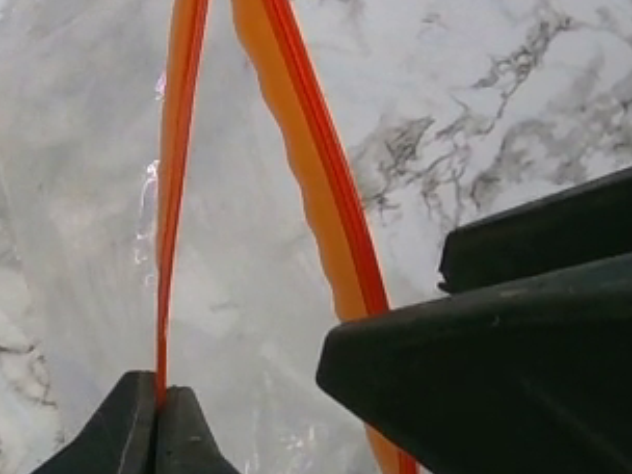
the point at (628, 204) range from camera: 14.4 cm.
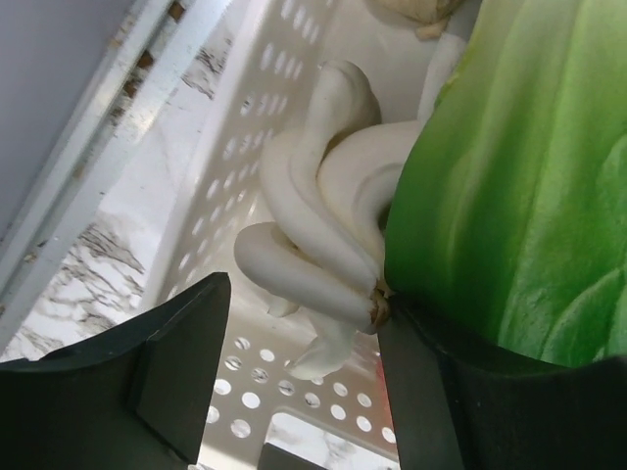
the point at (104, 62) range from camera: 21.3 cm.
